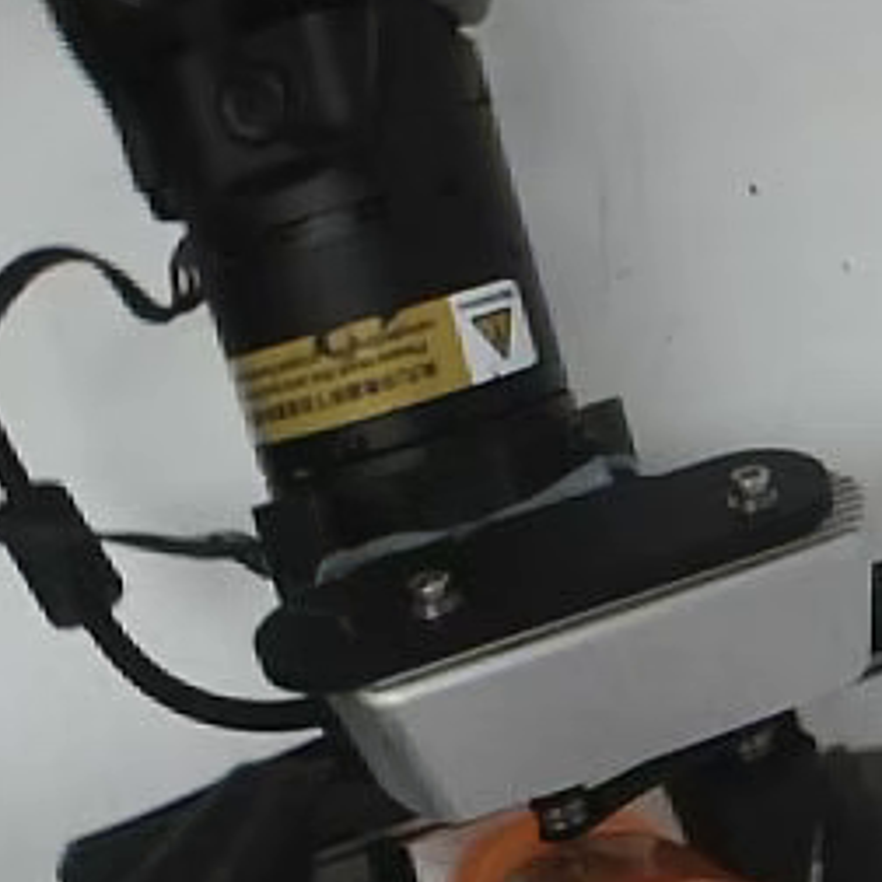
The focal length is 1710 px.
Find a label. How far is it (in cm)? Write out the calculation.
Pixel: (365, 369)
Edge pixels: (246, 405), (527, 320)
Apparent span = sqrt((527 - 246)^2 + (405 - 320)^2) = 294 px
Actual span: about 4.7 cm
Depth = focal length * actual span / apparent span = 1710 * 4.7 / 294 = 27.3 cm
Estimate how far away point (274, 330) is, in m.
0.265
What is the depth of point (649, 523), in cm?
21.2
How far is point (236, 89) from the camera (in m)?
0.257
